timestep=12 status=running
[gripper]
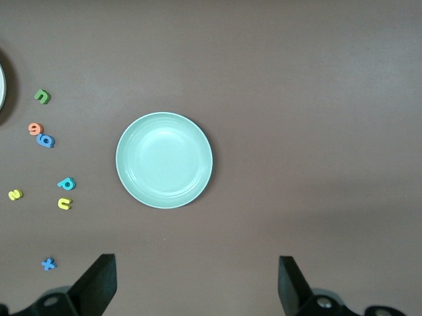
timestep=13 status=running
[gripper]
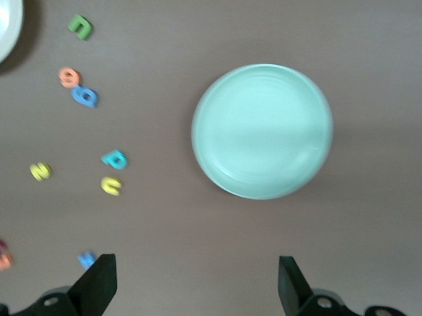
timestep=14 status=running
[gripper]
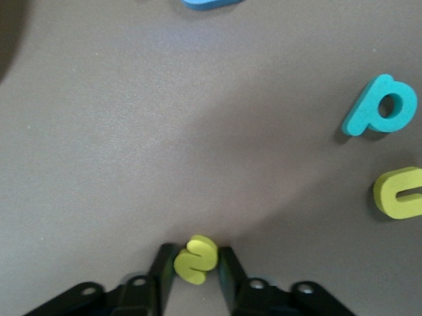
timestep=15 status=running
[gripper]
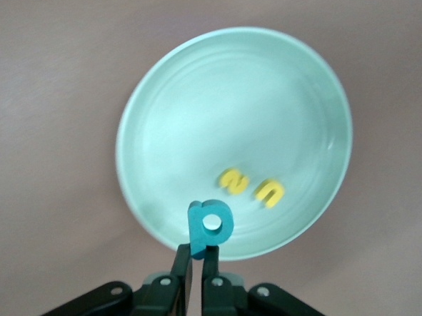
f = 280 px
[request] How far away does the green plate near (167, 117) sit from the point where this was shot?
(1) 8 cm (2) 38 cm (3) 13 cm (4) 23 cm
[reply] (4)
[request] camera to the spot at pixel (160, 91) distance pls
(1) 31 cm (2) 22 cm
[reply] (2)
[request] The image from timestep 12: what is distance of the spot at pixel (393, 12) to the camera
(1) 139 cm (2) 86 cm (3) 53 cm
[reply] (3)
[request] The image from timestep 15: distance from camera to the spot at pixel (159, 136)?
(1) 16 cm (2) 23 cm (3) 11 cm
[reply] (2)
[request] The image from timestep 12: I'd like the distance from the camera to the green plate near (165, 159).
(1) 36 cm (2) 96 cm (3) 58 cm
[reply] (3)
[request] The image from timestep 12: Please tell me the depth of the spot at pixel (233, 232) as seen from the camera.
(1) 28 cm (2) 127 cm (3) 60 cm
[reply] (3)
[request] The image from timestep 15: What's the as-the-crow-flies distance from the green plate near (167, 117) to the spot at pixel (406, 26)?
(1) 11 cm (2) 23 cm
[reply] (2)
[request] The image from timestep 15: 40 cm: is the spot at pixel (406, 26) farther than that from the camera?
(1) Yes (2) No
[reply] (2)
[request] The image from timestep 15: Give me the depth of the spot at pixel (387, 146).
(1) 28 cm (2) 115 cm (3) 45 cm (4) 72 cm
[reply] (1)
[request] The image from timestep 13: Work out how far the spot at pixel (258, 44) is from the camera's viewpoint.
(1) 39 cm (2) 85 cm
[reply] (1)
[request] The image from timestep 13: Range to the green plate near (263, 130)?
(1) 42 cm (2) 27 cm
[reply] (1)
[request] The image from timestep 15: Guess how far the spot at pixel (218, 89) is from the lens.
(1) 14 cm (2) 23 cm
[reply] (2)
